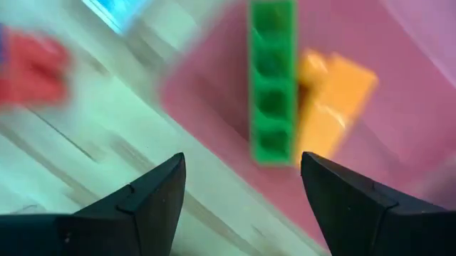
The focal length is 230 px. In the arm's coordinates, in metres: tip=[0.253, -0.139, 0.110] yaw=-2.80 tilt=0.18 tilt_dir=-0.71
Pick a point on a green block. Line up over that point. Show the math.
Green block: pixel (271, 92)
Where the gripper would land: (249, 121)
Error right in the image ≈ 0.017 m
Error up in the image ≈ 0.030 m
Image right, in the arm's axes = (cos(yaw), sin(yaw)) = (cos(-2.80), sin(-2.80)) = (-0.942, -0.335)
Image up, in the arm's axes = (-sin(yaw), cos(yaw)) = (0.335, -0.942)
Move = error right * image right + error up * image up = 0.017 * (-0.942, -0.335) + 0.030 * (0.335, -0.942) = (-0.006, -0.034) m
New position = tip + move = (0.253, -0.139) + (-0.006, -0.034) = (0.247, -0.173) m
Length of the move = sqrt((-0.006)^2 + (-0.034)^2) = 0.035 m
Lined up before moving (within 0.02 m)? 0.035 >= 0.02, so no
